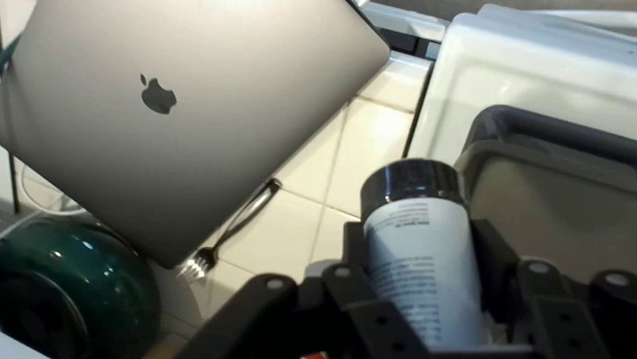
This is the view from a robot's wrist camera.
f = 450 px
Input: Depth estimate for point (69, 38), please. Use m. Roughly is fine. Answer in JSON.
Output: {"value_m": 0.41}
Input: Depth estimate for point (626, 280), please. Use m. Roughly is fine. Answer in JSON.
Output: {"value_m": 0.11}
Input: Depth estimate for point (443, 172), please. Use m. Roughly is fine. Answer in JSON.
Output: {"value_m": 0.16}
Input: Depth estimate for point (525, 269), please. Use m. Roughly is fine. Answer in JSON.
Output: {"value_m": 0.12}
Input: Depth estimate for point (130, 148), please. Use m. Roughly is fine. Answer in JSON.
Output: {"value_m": 0.45}
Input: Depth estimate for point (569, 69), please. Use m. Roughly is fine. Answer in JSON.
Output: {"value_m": 0.33}
